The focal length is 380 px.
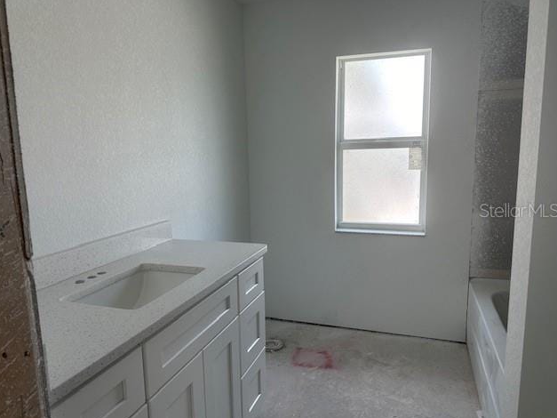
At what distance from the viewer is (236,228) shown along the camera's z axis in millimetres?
2918

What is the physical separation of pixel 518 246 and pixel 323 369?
1586mm

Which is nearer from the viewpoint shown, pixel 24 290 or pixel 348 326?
pixel 24 290

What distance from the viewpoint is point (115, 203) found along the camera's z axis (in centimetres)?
174

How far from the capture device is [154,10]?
195 cm

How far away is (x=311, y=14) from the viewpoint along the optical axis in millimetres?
2778

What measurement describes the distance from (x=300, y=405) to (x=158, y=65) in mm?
2006

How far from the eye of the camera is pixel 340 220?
3.01 metres

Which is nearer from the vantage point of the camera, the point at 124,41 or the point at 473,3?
the point at 124,41

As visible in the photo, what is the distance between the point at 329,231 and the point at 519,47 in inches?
69.5

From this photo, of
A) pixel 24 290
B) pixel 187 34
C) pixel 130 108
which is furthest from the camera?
pixel 187 34

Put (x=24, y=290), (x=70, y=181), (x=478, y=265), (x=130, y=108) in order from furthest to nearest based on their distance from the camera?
(x=478, y=265) → (x=130, y=108) → (x=70, y=181) → (x=24, y=290)

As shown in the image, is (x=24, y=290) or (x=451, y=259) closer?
(x=24, y=290)

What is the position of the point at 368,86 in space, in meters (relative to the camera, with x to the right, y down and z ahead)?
(0.67, -0.91, 2.81)

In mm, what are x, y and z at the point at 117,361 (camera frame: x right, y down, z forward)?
(-397, 376, 936)

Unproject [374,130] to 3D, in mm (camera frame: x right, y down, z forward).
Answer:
(718, -589, 2840)

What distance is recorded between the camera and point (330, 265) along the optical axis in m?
3.00

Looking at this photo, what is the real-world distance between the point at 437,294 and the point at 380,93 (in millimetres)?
1532

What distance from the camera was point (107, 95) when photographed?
1687 millimetres

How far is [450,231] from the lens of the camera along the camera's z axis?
2.69 metres

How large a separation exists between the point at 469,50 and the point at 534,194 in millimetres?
1791

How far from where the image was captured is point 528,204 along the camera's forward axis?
116 centimetres

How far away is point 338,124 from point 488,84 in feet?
3.36
